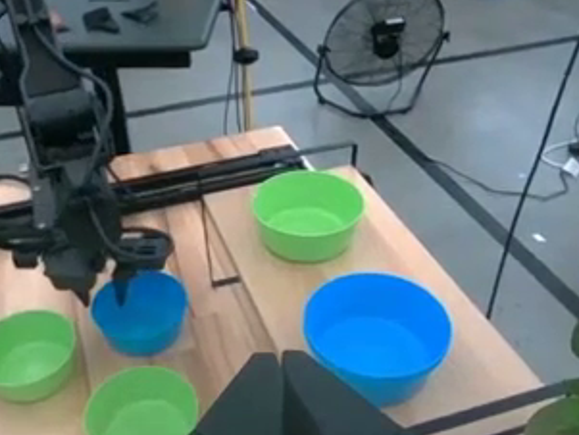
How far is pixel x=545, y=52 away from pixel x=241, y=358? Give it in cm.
343.3
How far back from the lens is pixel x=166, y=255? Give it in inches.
27.3
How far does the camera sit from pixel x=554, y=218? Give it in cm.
242.7
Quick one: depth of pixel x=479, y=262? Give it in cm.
220.4
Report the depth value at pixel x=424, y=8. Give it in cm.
293.5
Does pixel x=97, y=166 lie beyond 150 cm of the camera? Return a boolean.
False
